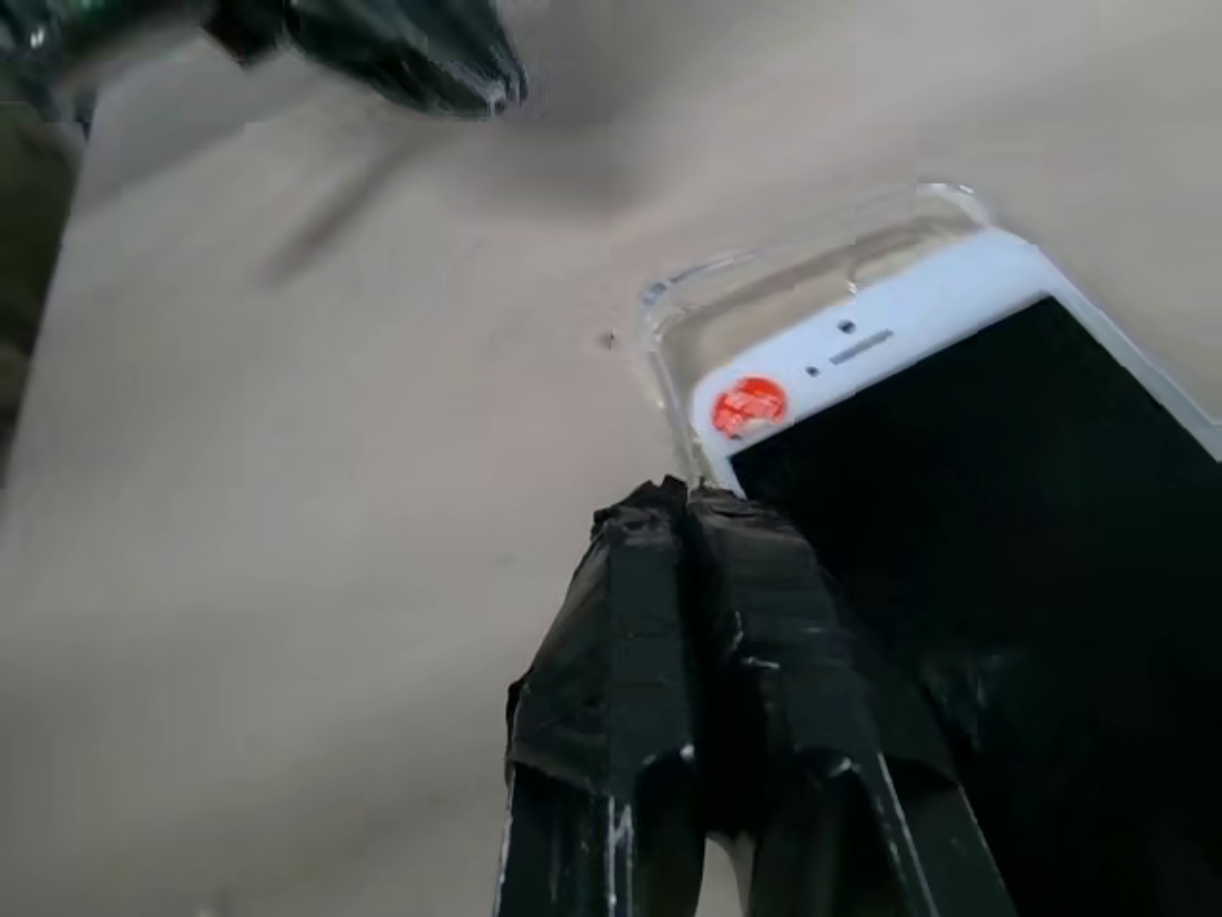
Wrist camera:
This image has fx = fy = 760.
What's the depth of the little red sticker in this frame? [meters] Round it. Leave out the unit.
0.12
